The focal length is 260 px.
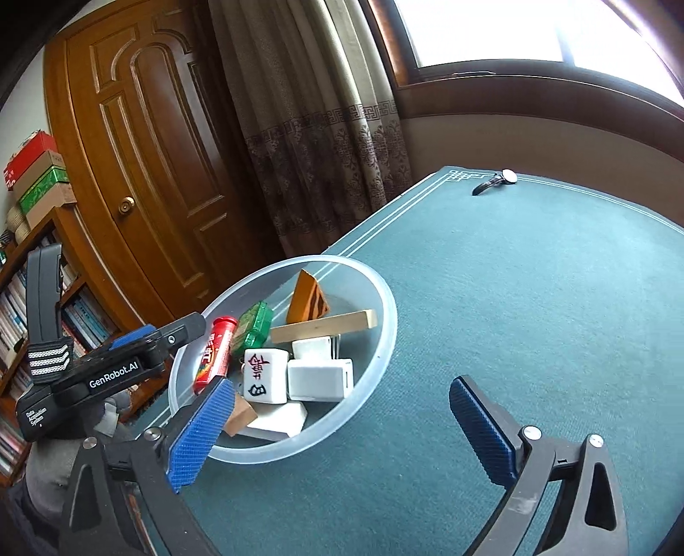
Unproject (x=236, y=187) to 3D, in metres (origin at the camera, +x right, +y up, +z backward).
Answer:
(-0.478, 0.499, -1.022)

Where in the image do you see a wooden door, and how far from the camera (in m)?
[141,171], 0.706 m

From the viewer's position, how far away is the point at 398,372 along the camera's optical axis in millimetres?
190

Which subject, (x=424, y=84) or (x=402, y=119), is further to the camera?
(x=402, y=119)

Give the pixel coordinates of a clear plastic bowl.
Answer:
[387,342]

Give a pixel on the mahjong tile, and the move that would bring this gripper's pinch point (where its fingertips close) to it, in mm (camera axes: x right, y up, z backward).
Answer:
[265, 374], offset (-56, -15, -44)

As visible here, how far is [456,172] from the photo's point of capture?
1.604 ft

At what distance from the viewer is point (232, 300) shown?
296 mm

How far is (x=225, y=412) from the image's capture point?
9.7 centimetres

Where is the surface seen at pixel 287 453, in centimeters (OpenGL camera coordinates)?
(-3.3, -8.8, -13.2)

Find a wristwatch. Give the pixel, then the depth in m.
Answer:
[496,180], 0.368 m

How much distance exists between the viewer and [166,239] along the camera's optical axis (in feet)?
2.884

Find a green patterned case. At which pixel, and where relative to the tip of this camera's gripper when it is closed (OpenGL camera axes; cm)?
(255,327), offset (-8.3, 1.1, -10.3)

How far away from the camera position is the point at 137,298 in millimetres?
839

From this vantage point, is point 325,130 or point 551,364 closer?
point 551,364

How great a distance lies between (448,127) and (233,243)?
97.8 centimetres

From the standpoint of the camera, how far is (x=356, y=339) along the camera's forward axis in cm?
22.7

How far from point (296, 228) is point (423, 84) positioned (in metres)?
0.720

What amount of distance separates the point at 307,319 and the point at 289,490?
0.510 feet

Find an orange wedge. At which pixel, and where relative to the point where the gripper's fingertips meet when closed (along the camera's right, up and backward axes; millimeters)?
(306, 302), offset (-36, 35, -116)

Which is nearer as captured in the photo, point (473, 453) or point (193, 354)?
point (473, 453)

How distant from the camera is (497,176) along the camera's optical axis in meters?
0.371

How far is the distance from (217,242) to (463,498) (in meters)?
1.186
